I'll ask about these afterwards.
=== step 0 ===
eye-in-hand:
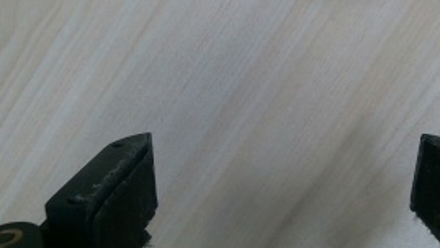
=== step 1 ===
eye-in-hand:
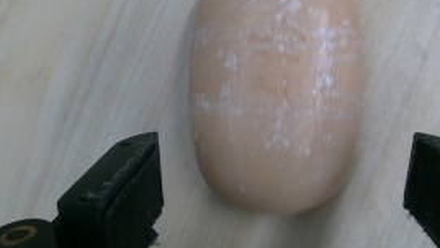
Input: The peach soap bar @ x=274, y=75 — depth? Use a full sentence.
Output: The camera's distance to the peach soap bar @ x=274, y=75 comes out to 11.1 centimeters.
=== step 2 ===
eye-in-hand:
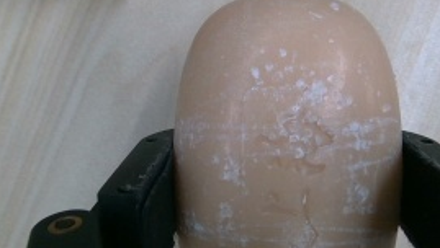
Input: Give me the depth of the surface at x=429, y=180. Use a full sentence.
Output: The estimated depth of the surface at x=429, y=180 from the camera is 7.5 centimeters.
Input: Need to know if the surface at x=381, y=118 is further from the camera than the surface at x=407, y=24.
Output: nope
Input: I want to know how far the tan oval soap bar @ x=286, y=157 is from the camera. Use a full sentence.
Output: In this image, the depth of the tan oval soap bar @ x=286, y=157 is roughly 7.2 centimeters.
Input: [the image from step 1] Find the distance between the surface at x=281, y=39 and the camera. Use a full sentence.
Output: The depth of the surface at x=281, y=39 is 11.1 centimeters.
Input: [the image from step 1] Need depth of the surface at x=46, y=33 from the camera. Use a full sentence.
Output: The surface at x=46, y=33 has a depth from the camera of 15.0 centimeters.
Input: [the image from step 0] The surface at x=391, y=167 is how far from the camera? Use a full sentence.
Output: In camera coordinates, the surface at x=391, y=167 has a depth of 12.6 centimeters.
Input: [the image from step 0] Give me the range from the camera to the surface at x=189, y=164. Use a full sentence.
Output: The camera sees the surface at x=189, y=164 at a depth of 14.1 centimeters.
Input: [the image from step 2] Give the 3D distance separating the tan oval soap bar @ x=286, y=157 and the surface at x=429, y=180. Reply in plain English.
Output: Straight-line distance, the tan oval soap bar @ x=286, y=157 to the surface at x=429, y=180: 3.3 centimeters.
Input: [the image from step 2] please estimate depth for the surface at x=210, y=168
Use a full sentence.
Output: Along the camera's viewing axis, the surface at x=210, y=168 is 7.6 centimeters out.
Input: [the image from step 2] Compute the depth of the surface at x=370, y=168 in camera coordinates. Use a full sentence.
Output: The estimated depth of the surface at x=370, y=168 from the camera is 7.4 centimeters.
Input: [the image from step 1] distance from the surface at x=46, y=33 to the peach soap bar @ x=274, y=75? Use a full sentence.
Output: Between the surface at x=46, y=33 and the peach soap bar @ x=274, y=75, the distance is 9.7 centimeters.
